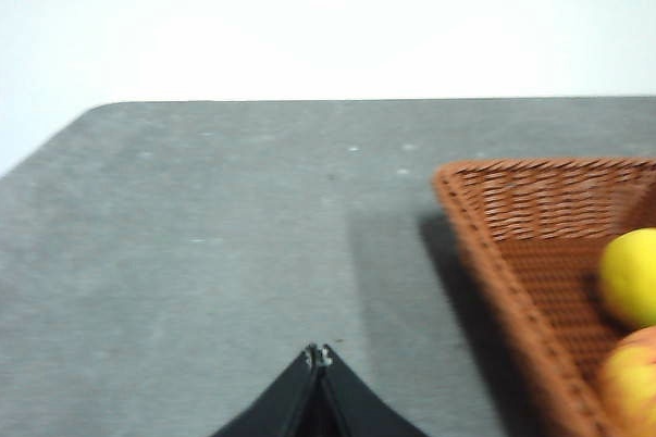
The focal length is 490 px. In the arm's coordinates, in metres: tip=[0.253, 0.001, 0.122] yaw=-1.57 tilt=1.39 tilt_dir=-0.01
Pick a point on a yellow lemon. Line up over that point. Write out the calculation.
Yellow lemon: at (630, 256)
Where the gripper would land: below the picture
Offset right in the picture ≈ 0.179 m
Offset up in the picture ≈ 0.143 m
Picture right, in the arm's axes = (cos(yaw), sin(yaw)) = (cos(-1.57), sin(-1.57)) = (0.001, -1.000)
Picture up, in the arm's axes = (-sin(yaw), cos(yaw)) = (1.000, 0.001)
Move = offset right · picture right + offset up · picture up = 0.179 · (0.001, -1.000) + 0.143 · (1.000, 0.001) = (0.143, -0.179) m
Goal = tip + move = (0.253, 0.001) + (0.143, -0.179) = (0.396, -0.178) m
Distance to move = √(0.143² + (-0.179)²) = 0.229 m
Already lined up (within 0.02 m)? 0.229 ≥ 0.02, so no
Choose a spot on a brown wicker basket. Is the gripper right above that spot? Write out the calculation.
Brown wicker basket: at (533, 222)
Where the gripper would land: below the picture
Offset right in the picture ≈ 0.171 m
Offset up in the picture ≈ 0.247 m
Picture right, in the arm's axes = (cos(yaw), sin(yaw)) = (cos(-1.57), sin(-1.57)) = (0.001, -1.000)
Picture up, in the arm's axes = (-sin(yaw), cos(yaw)) = (1.000, 0.001)
Move = offset right · picture right + offset up · picture up = 0.171 · (0.001, -1.000) + 0.247 · (1.000, 0.001) = (0.247, -0.171) m
Goal = tip + move = (0.253, 0.001) + (0.247, -0.171) = (0.500, -0.170) m
Distance to move = √(0.247² + (-0.171)²) = 0.300 m
Lined up (within 0.02 m)? 0.300 ≥ 0.02, so no
